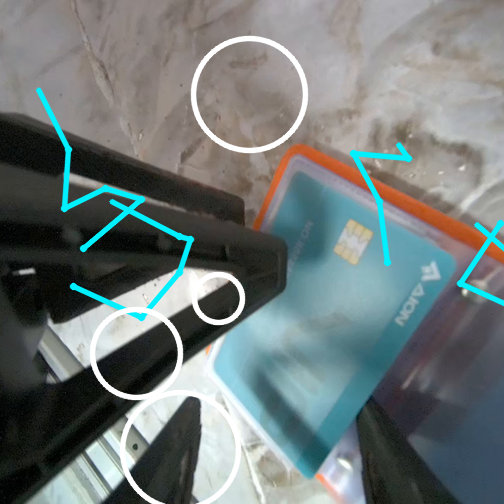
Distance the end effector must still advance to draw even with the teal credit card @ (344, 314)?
0.007m

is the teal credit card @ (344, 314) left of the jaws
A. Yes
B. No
B

